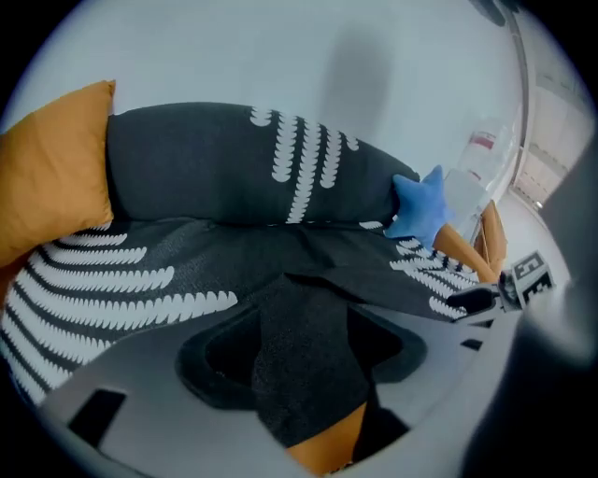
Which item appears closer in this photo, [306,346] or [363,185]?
[306,346]

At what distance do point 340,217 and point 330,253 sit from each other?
0.185 metres

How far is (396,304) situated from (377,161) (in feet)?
1.394

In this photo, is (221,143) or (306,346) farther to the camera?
(221,143)

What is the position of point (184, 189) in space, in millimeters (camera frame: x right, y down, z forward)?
(-259, -108, 251)

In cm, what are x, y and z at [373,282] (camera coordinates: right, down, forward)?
(14.6, 9.2, 26.3)

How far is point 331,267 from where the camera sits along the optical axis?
27.5 centimetres

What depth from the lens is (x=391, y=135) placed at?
0.388 m

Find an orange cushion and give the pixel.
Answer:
(51,178)

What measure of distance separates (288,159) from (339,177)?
155 mm

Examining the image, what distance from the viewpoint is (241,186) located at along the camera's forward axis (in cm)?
29.8

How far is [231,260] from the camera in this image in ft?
0.783

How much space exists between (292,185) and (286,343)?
0.324 metres

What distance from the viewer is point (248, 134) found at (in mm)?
252

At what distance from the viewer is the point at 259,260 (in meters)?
0.255

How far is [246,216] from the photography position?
33.7 cm

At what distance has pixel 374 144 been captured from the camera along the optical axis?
1.312 feet

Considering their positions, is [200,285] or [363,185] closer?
[200,285]
